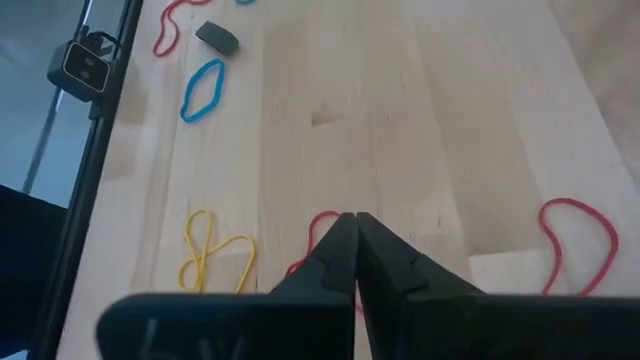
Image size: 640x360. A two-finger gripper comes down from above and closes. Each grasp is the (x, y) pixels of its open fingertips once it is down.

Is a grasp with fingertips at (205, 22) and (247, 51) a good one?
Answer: Yes

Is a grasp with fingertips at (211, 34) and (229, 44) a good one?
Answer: No

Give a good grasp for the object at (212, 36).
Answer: [[205, 56], [231, 27]]

